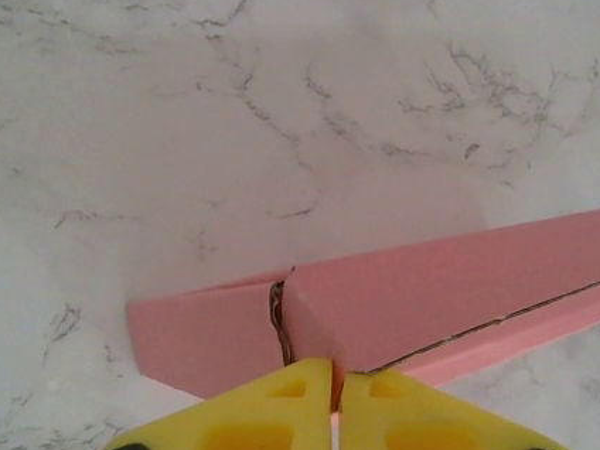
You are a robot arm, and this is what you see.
d(point [549, 62], the paper box at [517, 263]): 288 millimeters
the paper box at [517, 263] depth value: 125 millimeters
foreground pick, point [426, 171] vs point [549, 62]: point [426, 171]
sensor-to-point [34, 115] distance: 208 millimeters
proximity winner point [133, 406] vs point [368, 13]: point [133, 406]
extra camera distance point [429, 43] compared to point [123, 418]: 102 millimeters
estimated 3D distance, point [426, 171] to point [133, 406]: 182 millimeters
